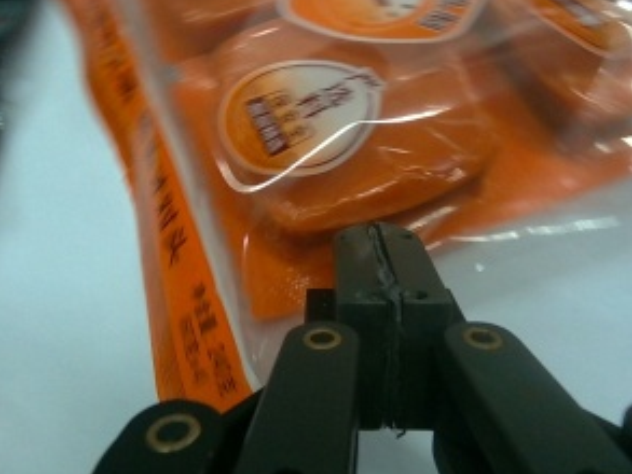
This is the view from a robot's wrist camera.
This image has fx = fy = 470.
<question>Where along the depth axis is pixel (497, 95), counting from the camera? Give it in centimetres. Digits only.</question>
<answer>12.8</answer>
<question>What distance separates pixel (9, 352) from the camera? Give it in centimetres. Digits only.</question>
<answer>12.2</answer>
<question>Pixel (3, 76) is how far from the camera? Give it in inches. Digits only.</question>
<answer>6.1</answer>
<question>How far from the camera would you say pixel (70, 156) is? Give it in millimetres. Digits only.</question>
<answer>142</answer>
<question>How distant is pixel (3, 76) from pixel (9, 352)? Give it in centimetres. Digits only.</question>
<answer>9.1</answer>
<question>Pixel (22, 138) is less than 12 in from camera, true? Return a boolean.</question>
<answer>true</answer>
